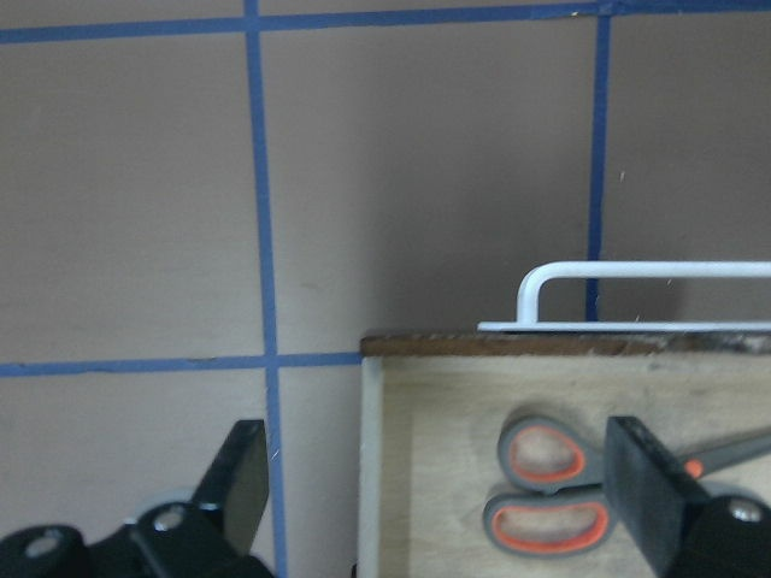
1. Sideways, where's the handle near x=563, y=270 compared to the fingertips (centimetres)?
Should be 6.9 centimetres right.
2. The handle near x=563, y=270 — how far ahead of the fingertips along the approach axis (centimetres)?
The handle near x=563, y=270 is 13.1 centimetres ahead.
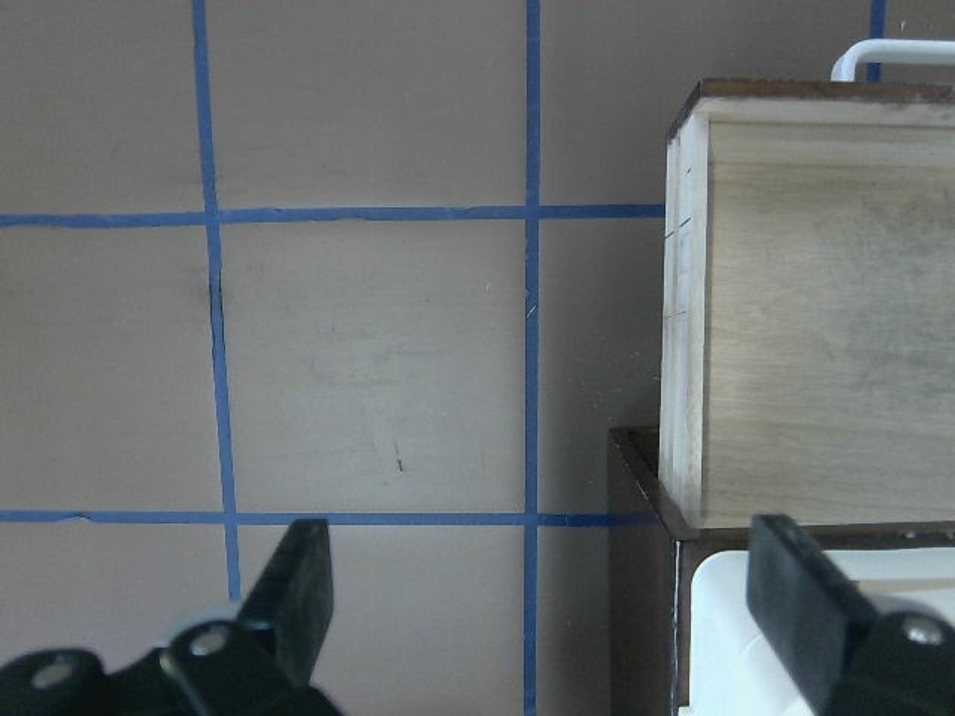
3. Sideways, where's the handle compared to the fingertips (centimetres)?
Should be 18.4 centimetres right.
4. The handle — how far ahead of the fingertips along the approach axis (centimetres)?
The handle is 24.8 centimetres ahead.
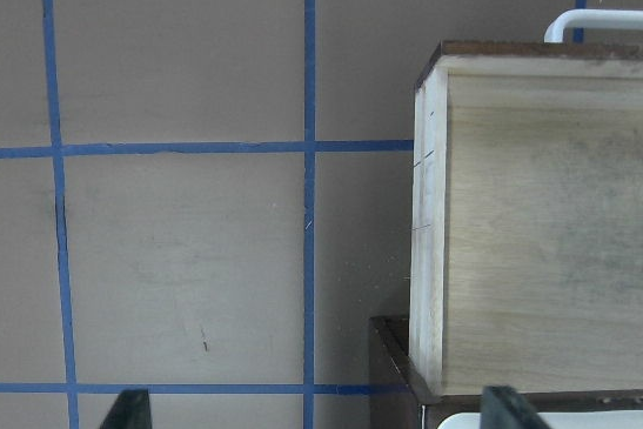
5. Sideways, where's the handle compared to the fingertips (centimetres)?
Should be 18.4 centimetres right.
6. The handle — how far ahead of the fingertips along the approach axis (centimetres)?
The handle is 24.8 centimetres ahead.
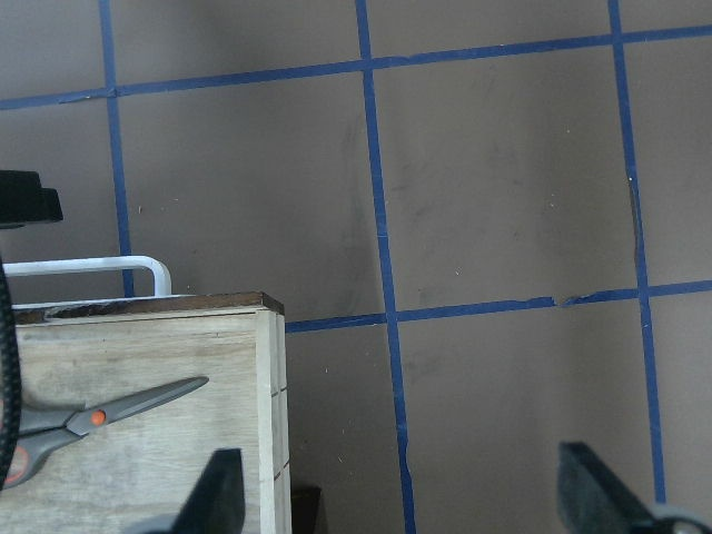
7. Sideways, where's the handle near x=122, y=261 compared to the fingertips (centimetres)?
Should be 17.8 centimetres left.
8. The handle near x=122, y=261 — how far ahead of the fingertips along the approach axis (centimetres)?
The handle near x=122, y=261 is 20.5 centimetres ahead.
